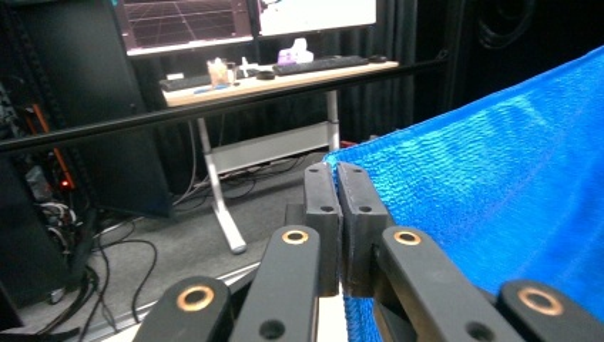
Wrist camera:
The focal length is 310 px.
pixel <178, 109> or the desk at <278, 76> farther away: The desk at <278, 76>.
